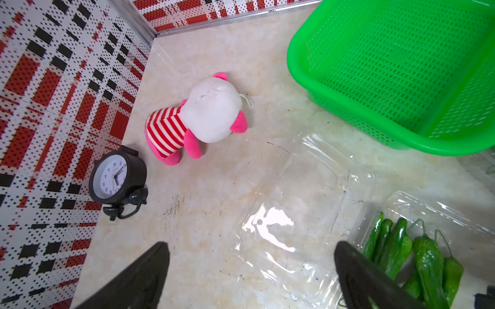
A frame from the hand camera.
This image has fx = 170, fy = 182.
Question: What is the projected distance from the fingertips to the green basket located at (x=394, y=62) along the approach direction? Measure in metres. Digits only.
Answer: 0.290

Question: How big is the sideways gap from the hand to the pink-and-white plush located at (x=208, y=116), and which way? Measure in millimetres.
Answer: 68 to the left

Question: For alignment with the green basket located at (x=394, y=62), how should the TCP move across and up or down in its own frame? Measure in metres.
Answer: 0.267 to the right / 0.083 up

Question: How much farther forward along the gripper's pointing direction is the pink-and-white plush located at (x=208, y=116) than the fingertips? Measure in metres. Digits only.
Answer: 0.231

